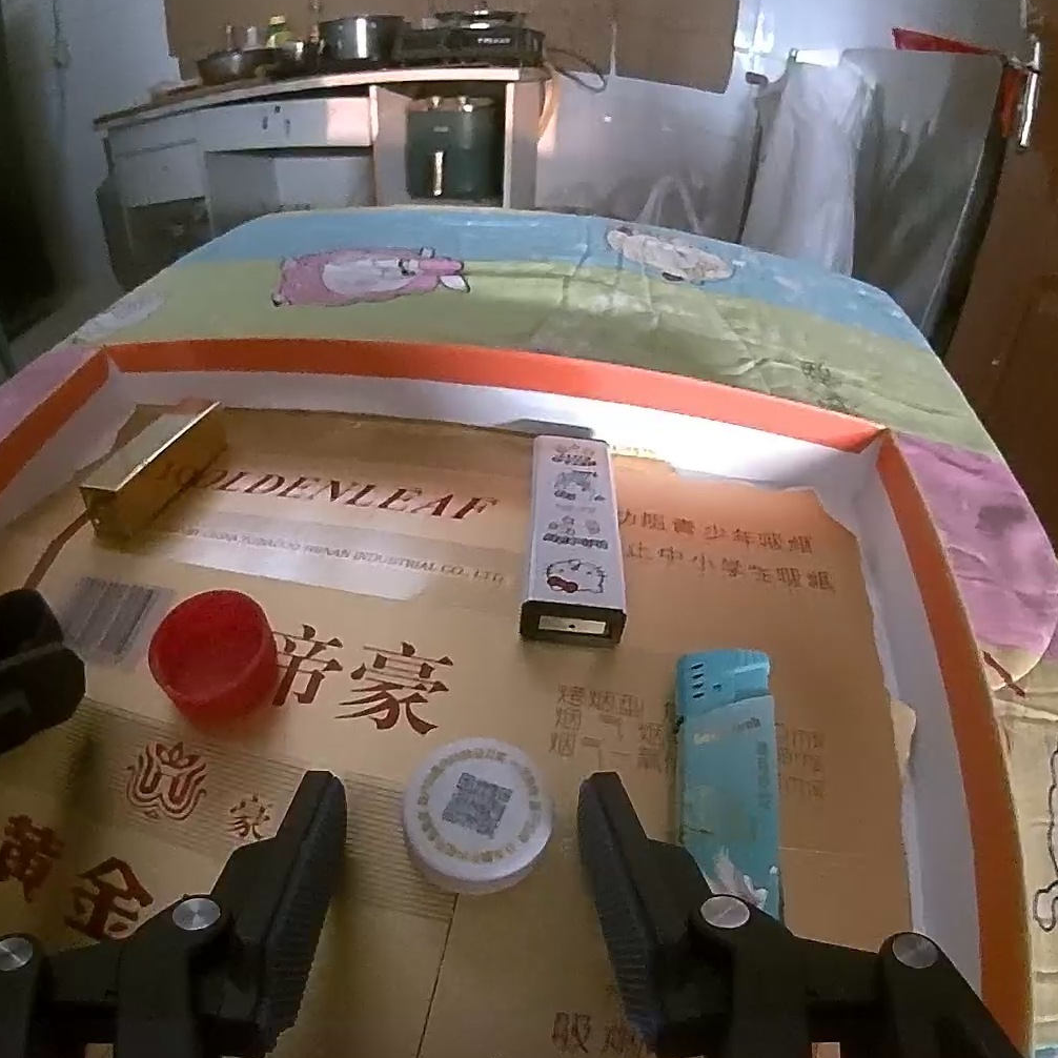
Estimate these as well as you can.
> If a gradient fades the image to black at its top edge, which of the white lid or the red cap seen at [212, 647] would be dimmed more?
the red cap
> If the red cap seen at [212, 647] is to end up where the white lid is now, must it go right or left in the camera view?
right
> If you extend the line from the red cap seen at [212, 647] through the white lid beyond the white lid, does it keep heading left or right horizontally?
right
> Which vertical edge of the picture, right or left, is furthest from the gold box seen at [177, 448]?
right
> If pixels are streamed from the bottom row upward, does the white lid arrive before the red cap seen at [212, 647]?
yes
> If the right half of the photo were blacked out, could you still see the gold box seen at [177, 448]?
yes
